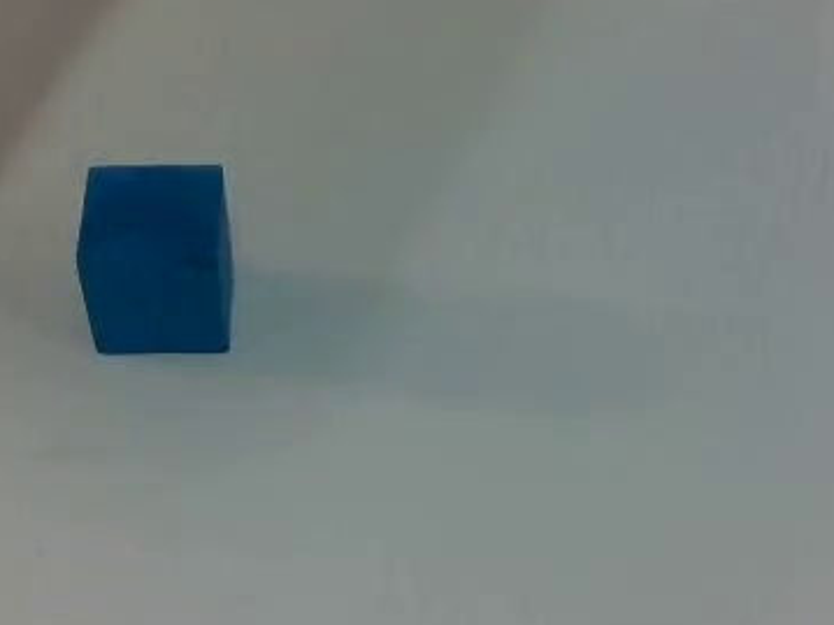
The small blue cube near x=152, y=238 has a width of 5.1cm.
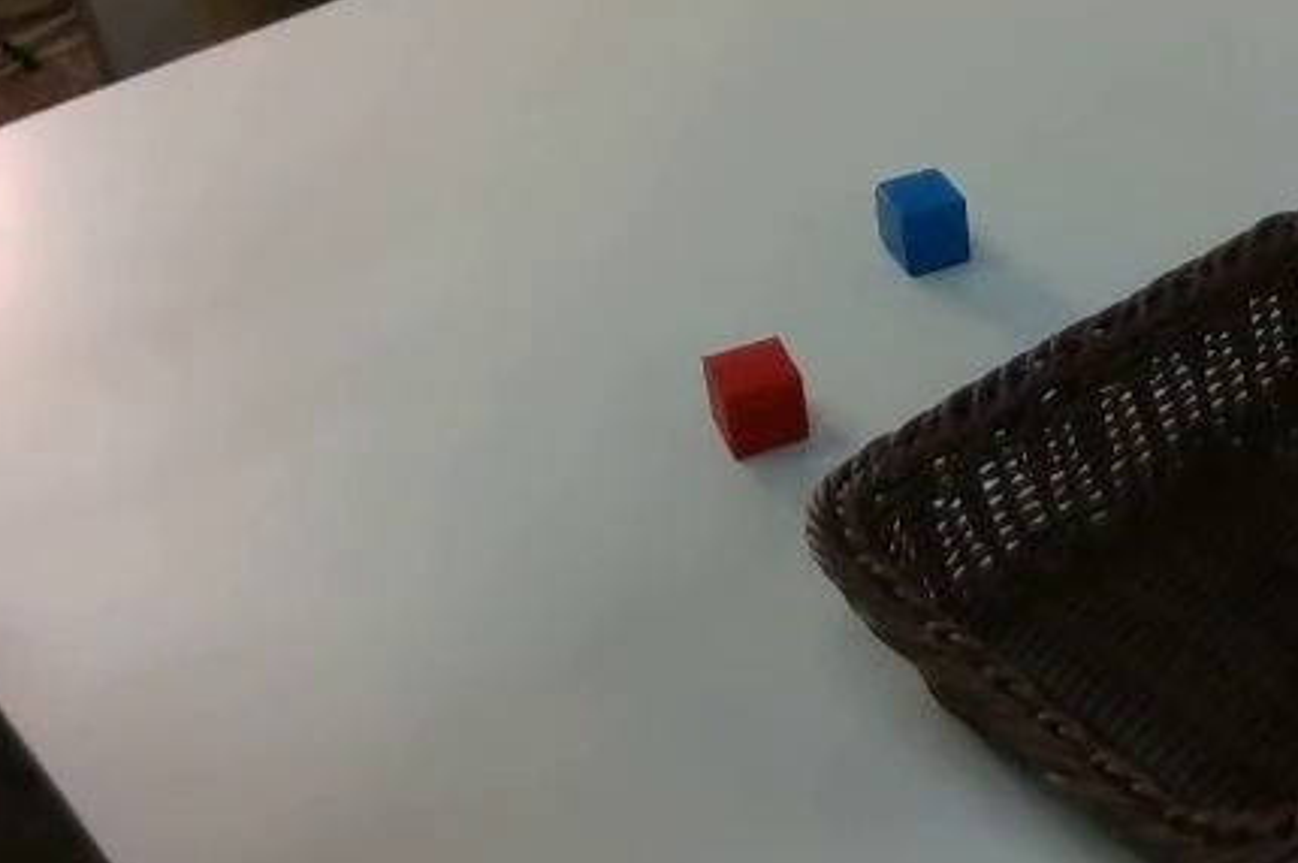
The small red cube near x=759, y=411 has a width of 3.3cm.
